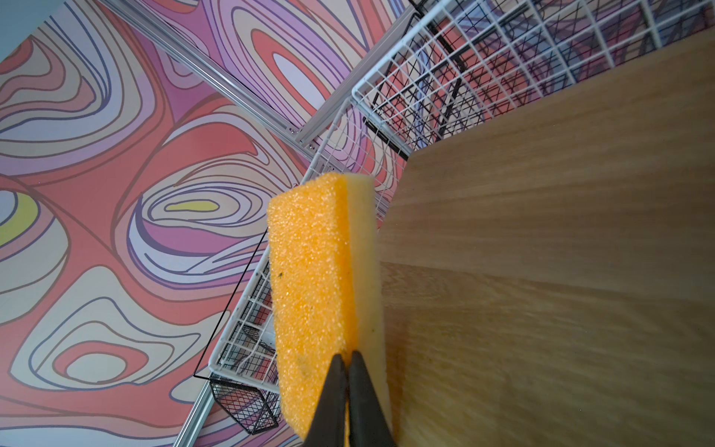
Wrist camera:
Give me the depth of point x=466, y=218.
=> 13 cm.
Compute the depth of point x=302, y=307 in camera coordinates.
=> 11 cm.
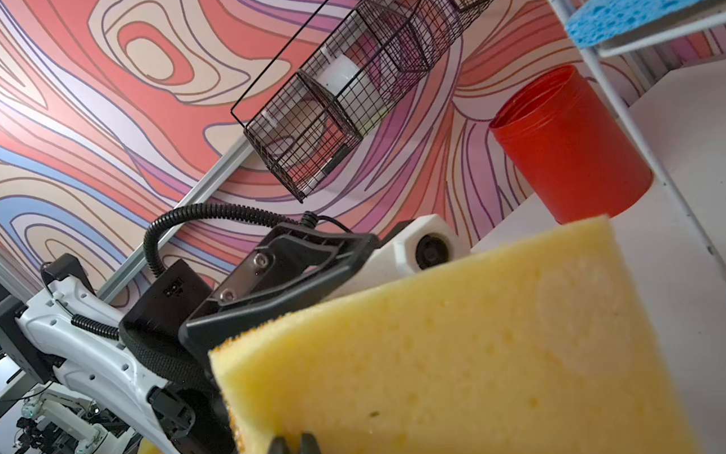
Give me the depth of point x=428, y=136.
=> 69 cm.
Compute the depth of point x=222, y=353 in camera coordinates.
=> 9 cm.
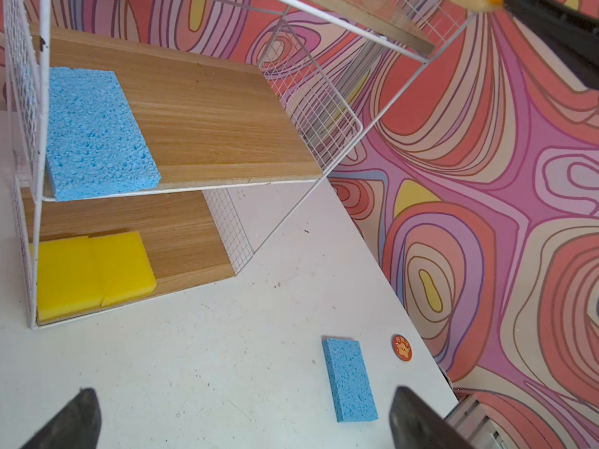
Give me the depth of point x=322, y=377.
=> 57 cm.
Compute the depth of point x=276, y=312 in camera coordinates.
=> 58 cm.
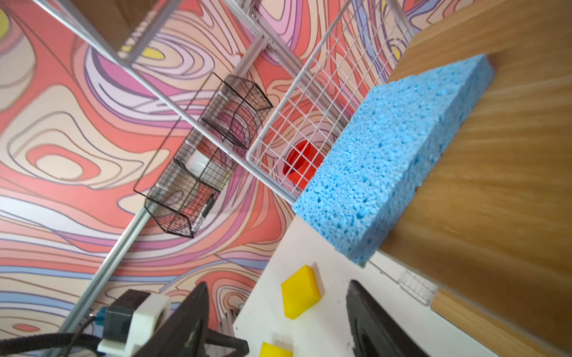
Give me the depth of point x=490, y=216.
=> 8 cm.
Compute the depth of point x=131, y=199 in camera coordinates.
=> 53 cm.
